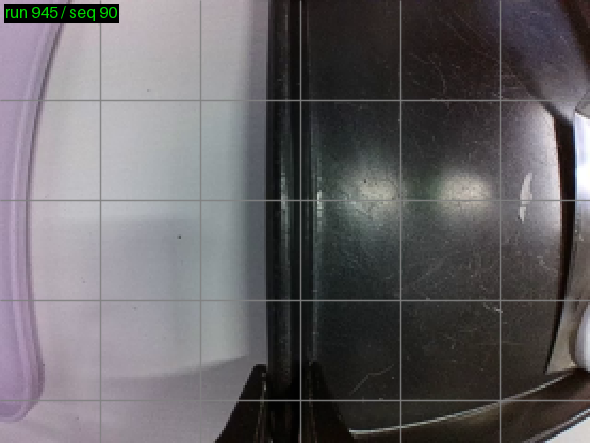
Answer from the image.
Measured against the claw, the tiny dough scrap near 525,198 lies right.
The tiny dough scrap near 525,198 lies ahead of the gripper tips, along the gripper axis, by 4.2 centimetres.
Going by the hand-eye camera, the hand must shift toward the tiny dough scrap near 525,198 up.
